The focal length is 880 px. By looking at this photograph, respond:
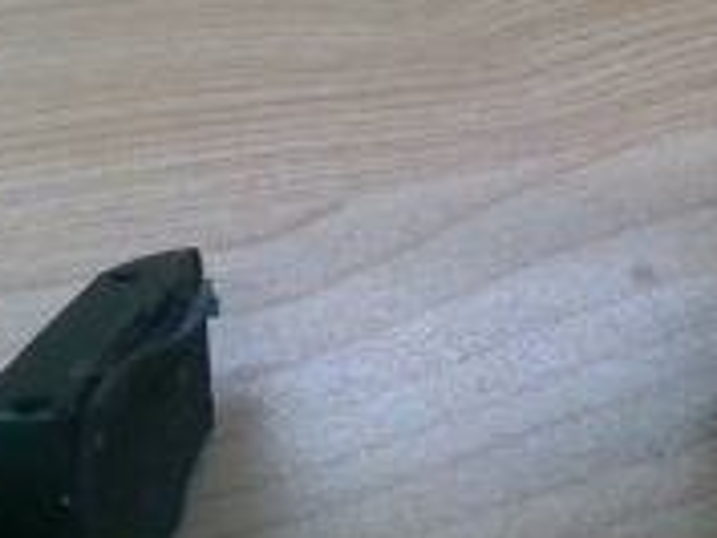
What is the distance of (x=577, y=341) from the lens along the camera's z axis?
15.3 cm

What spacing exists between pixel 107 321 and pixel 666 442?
3.94 inches

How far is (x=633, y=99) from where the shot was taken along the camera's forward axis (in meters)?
0.178

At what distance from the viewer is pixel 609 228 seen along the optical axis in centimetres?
16.4

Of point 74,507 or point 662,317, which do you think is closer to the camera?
point 74,507

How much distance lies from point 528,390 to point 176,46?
0.324 ft

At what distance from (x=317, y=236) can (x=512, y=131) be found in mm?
46

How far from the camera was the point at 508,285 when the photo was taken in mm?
158

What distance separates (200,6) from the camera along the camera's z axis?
0.187m

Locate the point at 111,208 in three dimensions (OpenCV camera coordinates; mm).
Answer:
(-43, -11, 156)

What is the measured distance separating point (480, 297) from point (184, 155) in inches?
2.40

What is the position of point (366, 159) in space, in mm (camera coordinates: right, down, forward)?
(2, -21, 169)

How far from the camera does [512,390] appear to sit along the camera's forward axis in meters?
0.148

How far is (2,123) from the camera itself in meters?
0.161

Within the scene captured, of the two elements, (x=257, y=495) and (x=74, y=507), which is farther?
(x=257, y=495)

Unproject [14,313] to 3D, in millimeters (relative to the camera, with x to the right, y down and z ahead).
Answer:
(-53, 7, 140)

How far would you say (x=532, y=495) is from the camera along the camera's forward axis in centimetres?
13.9

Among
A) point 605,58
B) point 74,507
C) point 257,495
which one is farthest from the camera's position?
point 605,58

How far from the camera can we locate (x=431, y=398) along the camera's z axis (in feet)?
0.480

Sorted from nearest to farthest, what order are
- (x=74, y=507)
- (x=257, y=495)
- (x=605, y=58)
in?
1. (x=74, y=507)
2. (x=257, y=495)
3. (x=605, y=58)

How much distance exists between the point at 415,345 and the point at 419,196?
1.21 inches

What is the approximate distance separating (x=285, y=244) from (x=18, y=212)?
4.5 cm
